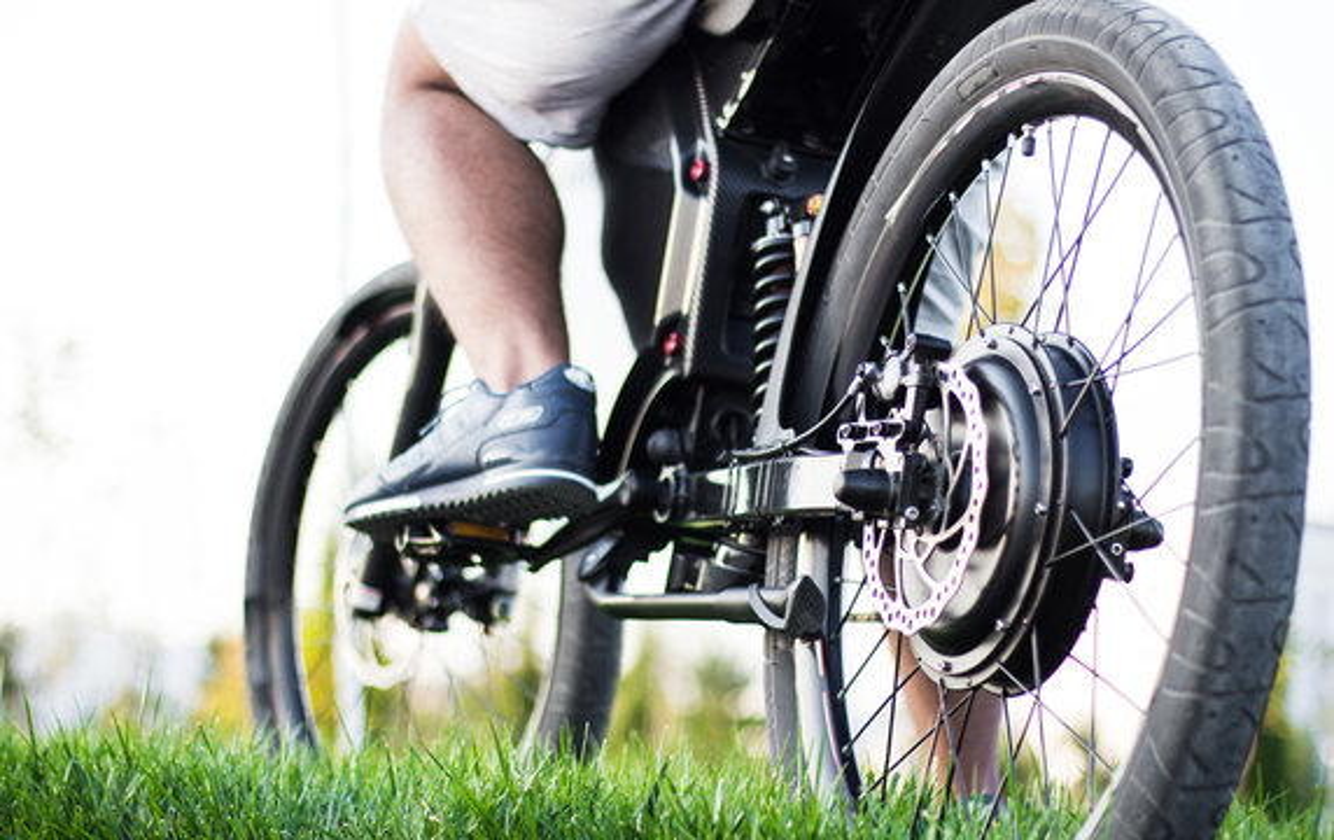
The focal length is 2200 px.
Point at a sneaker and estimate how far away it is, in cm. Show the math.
Pixel: (493, 460)
Edge pixels: (343, 516), (595, 421)
Span in the image = √((595 − 343)² + (516 − 421)²) = 269 px
Actual span ≈ 24.3 cm
Depth = focal length × actual span ÷ span in the image = 2200 × 24.3 ÷ 269 = 198.7 cm
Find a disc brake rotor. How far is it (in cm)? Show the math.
Pixel: (952, 521)
Edge pixels: (899, 631), (966, 374)
Span in the image = √((966 − 899)² + (631 − 374)²) = 266 px
Actual span ≈ 19.3 cm
Depth = focal length × actual span ÷ span in the image = 2200 × 19.3 ÷ 266 = 159.6 cm
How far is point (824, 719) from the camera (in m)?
1.753
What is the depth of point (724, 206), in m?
1.955
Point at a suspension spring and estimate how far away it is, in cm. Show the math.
Pixel: (770, 292)
Edge pixels: (756, 418), (780, 201)
Span in the image = √((780 − 756)² + (418 − 201)²) = 218 px
Actual span ≈ 19.0 cm
Depth = focal length × actual span ÷ span in the image = 2200 × 19.0 ÷ 218 = 191.7 cm
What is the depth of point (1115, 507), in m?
1.491
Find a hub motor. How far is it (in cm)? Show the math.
Pixel: (999, 512)
Edge pixels: (966, 684), (1031, 334)
Span in the image = √((1031 − 966)² + (684 − 334)²) = 356 px
Actual span ≈ 25.0 cm
Depth = focal length × actual span ÷ span in the image = 2200 × 25.0 ÷ 356 = 154.5 cm
